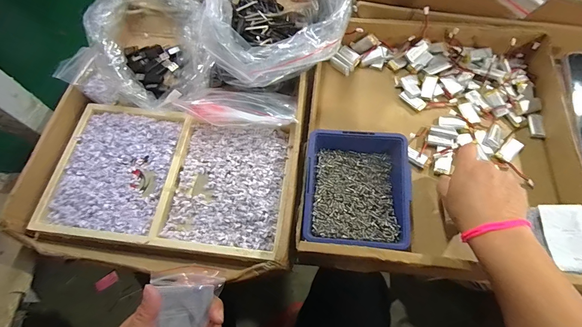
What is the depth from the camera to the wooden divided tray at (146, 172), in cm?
42.3
